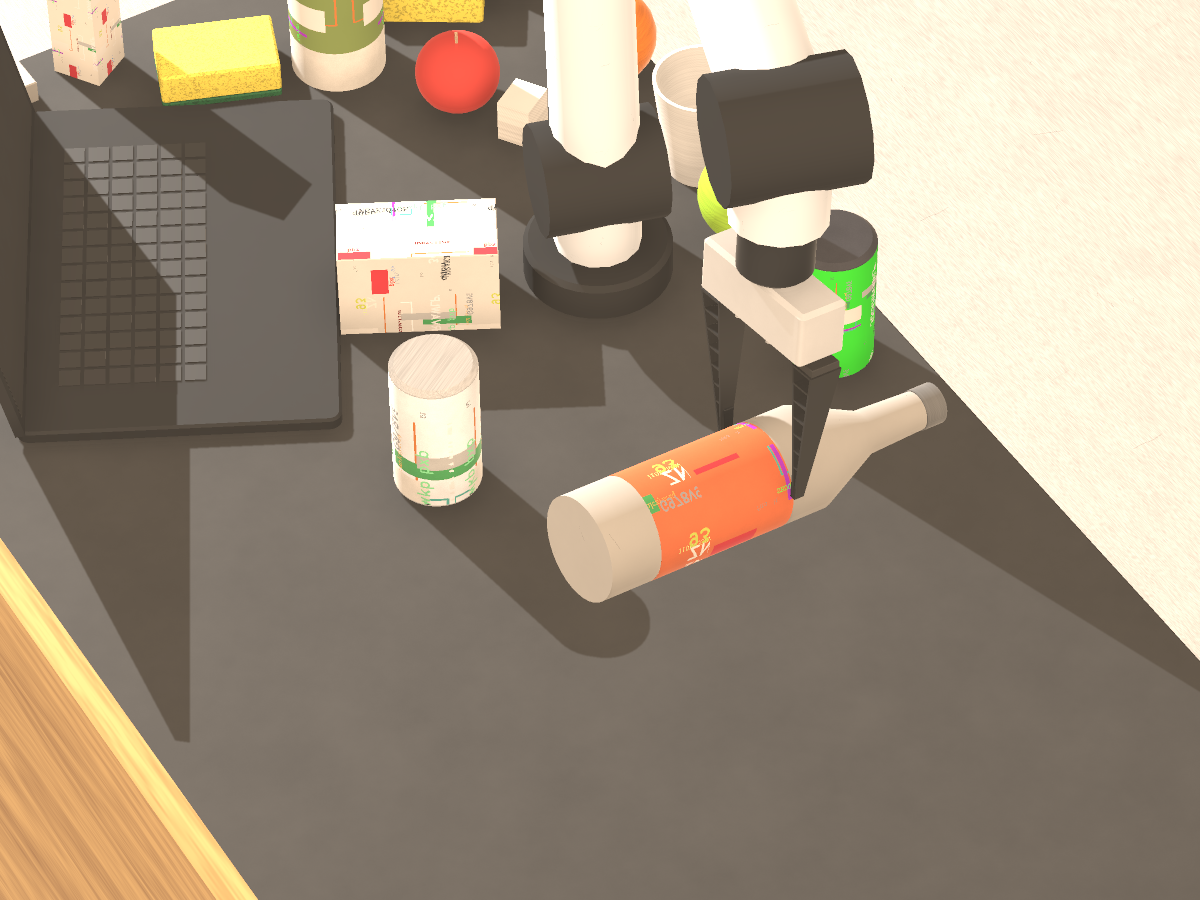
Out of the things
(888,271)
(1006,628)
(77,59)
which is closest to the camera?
(1006,628)

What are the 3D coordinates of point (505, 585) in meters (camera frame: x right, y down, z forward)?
(-0.069, 0.099, 3.788)

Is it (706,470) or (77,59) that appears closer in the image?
(706,470)

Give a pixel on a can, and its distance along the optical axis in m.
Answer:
[435,419], 3.771 m

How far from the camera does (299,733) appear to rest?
3691 mm

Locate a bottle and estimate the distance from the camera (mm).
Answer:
[717,493], 3475 mm

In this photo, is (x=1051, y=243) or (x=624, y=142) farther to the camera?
(x=1051, y=243)

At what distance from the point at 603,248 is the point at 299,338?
0.24 m

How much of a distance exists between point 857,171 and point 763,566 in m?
0.53

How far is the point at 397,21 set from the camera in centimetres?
421.5

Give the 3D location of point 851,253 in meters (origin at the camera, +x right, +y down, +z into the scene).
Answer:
(0.186, -0.146, 3.850)

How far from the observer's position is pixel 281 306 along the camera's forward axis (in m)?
3.97

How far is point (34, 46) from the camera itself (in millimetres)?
5331

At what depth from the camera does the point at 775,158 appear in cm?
332.2

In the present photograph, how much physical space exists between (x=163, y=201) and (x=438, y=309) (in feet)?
0.84

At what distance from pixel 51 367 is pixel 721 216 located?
52.5 centimetres

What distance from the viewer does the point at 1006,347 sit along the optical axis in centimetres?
501.7

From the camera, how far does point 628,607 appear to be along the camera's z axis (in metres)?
3.77

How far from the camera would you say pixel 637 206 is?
12.847ft
